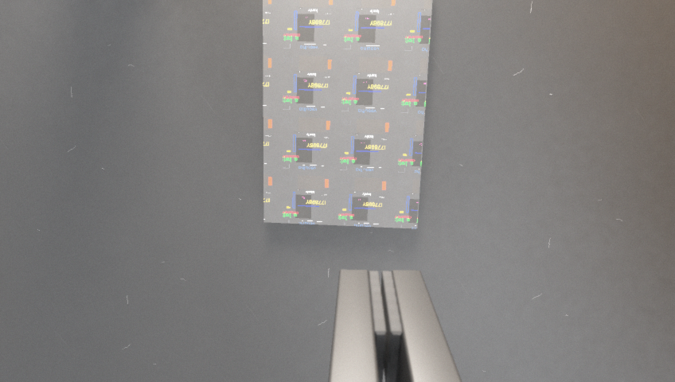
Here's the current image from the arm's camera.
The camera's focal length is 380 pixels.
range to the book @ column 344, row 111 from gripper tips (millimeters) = 263
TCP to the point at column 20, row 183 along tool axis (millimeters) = 267
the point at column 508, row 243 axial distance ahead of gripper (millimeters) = 232
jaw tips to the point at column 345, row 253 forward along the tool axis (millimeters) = 234
